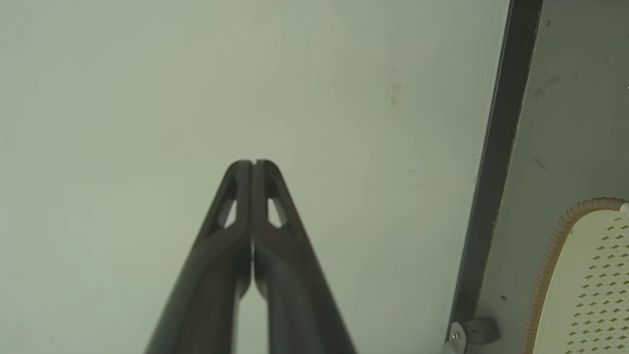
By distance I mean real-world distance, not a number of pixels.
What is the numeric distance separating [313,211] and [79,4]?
0.457 meters

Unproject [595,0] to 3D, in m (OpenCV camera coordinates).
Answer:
(0.362, -0.228, 0.558)

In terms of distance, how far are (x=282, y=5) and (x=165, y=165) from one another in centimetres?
28.5

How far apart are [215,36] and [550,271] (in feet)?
1.603

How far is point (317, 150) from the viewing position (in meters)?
0.662

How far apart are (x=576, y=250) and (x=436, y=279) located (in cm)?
40.5

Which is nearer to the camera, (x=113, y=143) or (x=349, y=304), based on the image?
(x=113, y=143)

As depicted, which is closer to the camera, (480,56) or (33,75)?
(33,75)

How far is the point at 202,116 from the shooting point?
592 mm

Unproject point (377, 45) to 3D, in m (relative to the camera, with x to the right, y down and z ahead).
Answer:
(0.091, -0.190, 0.611)

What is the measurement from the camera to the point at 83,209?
0.607m

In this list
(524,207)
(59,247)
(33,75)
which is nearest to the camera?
(33,75)

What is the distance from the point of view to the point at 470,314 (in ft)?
2.963

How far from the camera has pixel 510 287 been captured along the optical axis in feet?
2.604

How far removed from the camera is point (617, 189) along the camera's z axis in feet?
1.864

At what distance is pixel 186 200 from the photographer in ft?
2.114

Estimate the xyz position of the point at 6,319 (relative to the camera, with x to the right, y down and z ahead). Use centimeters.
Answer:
(-51.3, 24.0, 65.2)

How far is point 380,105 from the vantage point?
25.81 inches

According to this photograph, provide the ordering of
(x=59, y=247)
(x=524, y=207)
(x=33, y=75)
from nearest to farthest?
(x=33, y=75) → (x=59, y=247) → (x=524, y=207)

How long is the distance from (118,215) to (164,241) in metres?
0.085

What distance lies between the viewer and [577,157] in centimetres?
62.2

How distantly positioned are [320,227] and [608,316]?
1.315 feet

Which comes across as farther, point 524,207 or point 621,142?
point 524,207
